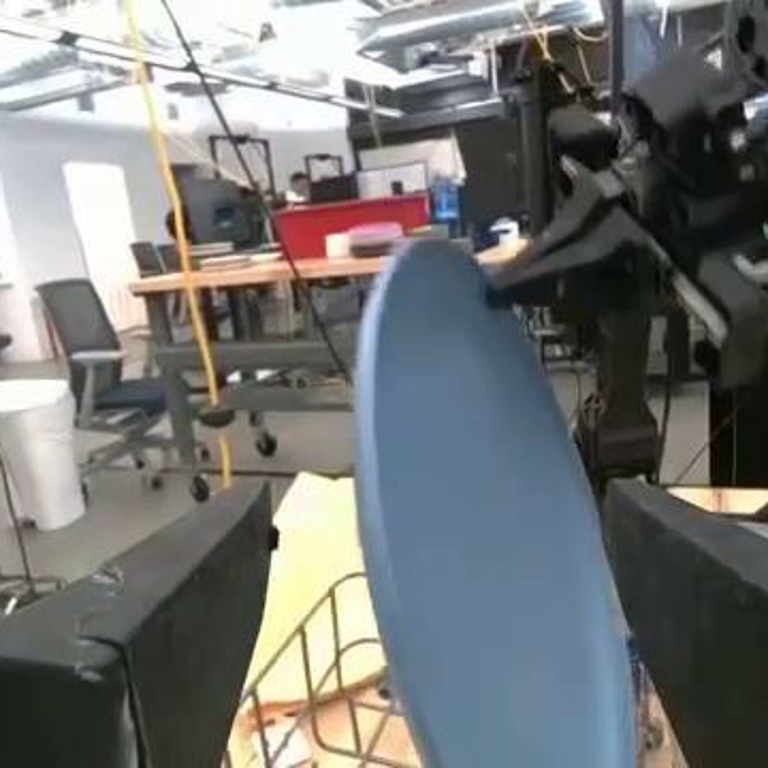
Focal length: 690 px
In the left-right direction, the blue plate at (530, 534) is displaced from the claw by 4.5 cm right.
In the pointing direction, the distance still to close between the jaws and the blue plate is 13.4 cm.
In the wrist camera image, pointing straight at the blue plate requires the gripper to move down.
